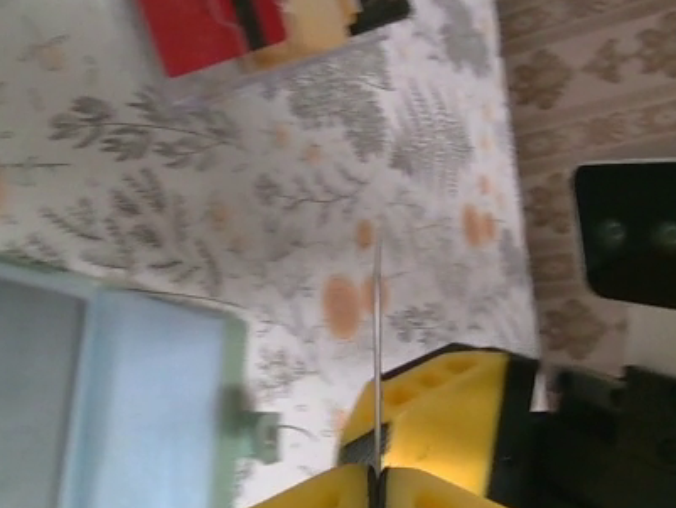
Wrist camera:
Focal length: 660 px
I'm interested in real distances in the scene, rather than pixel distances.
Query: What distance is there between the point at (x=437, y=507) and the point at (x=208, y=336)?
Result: 23.3 centimeters
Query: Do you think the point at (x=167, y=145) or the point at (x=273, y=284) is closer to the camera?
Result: the point at (x=167, y=145)
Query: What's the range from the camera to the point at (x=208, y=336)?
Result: 30.0 centimeters
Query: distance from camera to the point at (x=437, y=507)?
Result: 7.7 centimeters
